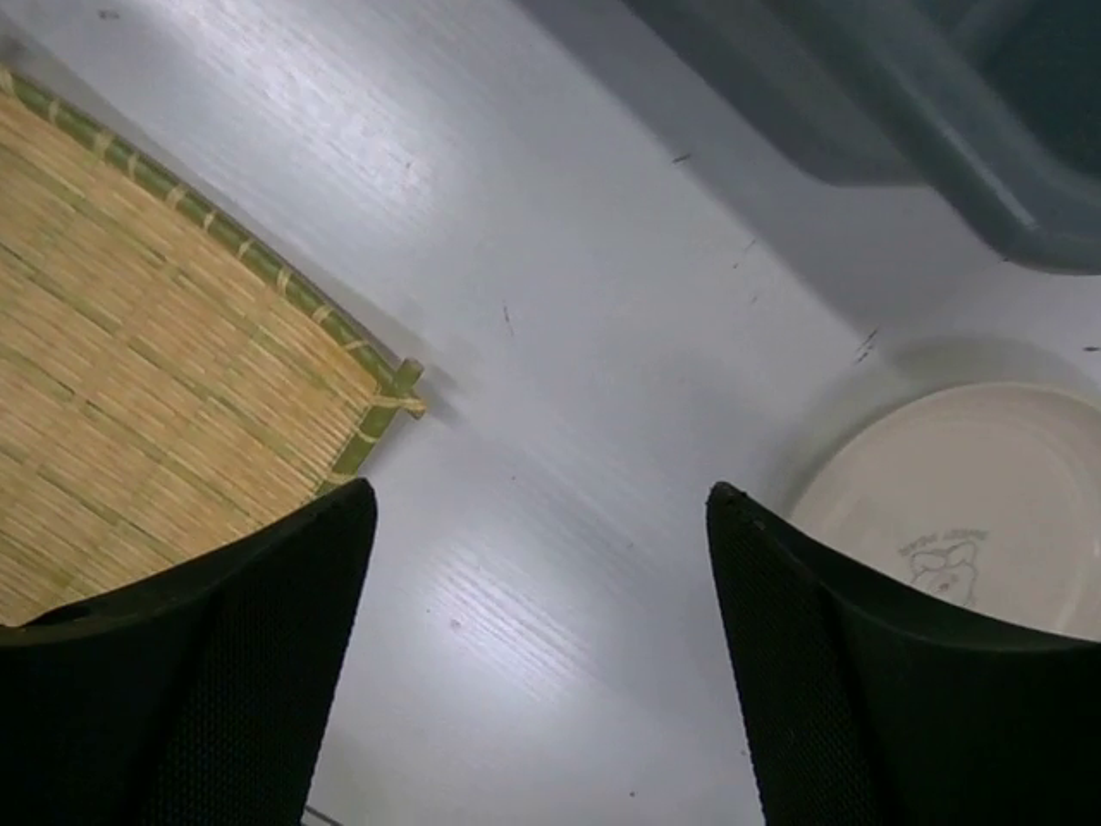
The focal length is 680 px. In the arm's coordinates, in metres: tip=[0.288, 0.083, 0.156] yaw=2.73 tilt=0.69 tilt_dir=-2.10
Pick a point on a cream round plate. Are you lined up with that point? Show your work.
Cream round plate: at (965, 494)
Spot straight below the gripper: (523, 393)
Gap right in the image ≈ 0.206 m
Gap up in the image ≈ -0.051 m
Image right, in the arm's axes = (cos(yaw), sin(yaw)) = (cos(2.73), sin(2.73)) = (-0.916, 0.400)
Image up, in the arm's axes = (-sin(yaw), cos(yaw)) = (-0.400, -0.916)
Move = gap right × image right + gap up × image up = 0.206 × (-0.916, 0.400) + (-0.051) × (-0.400, -0.916) = (-0.168, 0.129) m
New position = tip + move = (0.288, 0.083) + (-0.168, 0.129) = (0.120, 0.212) m
Length of the move = √((-0.168)² + 0.129²) = 0.212 m
Lined up (within 0.02 m)? 0.212 ≥ 0.02, so no
